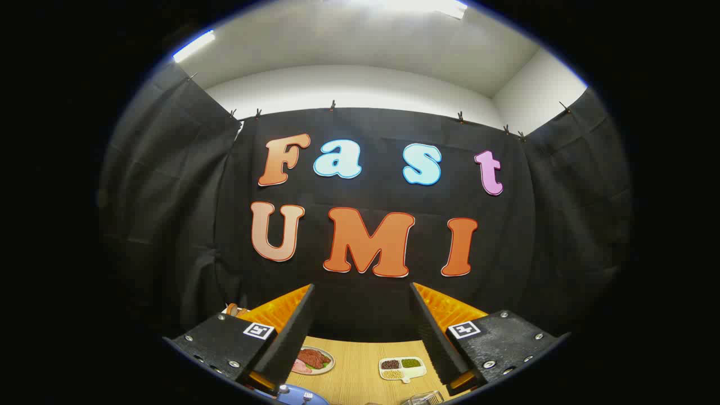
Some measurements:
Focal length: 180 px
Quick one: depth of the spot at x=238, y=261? about 74.1 centimetres
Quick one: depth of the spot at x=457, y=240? about 73.0 centimetres
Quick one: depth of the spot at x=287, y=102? about 125.5 centimetres
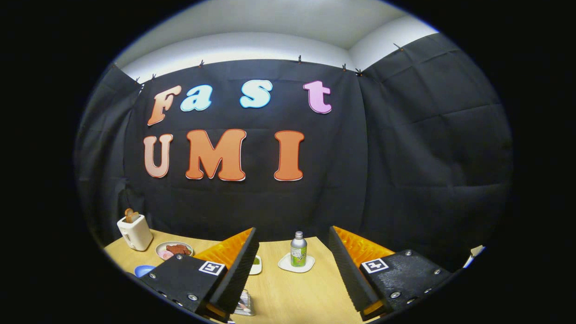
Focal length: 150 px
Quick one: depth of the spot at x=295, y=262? about 44.3 centimetres
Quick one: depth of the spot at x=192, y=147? about 73.3 centimetres
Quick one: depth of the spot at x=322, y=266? about 43.5 centimetres
